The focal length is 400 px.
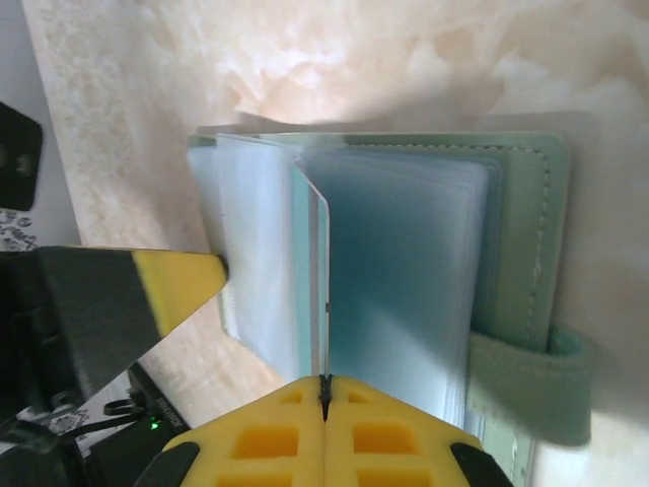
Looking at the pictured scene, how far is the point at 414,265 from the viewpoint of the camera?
0.10 meters

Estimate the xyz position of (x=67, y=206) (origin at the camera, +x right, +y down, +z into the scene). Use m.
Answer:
(-0.343, -0.055, 0.527)

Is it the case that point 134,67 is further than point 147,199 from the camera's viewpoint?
No

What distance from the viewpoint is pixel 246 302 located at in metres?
0.18

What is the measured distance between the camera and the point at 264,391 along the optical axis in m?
0.21

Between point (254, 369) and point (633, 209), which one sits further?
point (254, 369)

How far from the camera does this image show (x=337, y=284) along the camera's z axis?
0.408ft

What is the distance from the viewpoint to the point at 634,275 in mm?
75

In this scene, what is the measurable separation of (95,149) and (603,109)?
0.35 meters

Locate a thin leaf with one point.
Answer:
(325, 274)

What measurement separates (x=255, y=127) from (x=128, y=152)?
156 millimetres

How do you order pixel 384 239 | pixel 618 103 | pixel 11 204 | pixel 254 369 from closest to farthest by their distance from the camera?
1. pixel 618 103
2. pixel 384 239
3. pixel 11 204
4. pixel 254 369

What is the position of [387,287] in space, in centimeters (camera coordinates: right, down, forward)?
(1.7, 1.1, 10.9)

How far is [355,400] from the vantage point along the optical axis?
0.08 m

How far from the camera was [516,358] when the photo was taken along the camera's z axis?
0.278ft

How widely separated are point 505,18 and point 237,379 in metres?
0.21

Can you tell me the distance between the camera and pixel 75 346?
0.481 ft
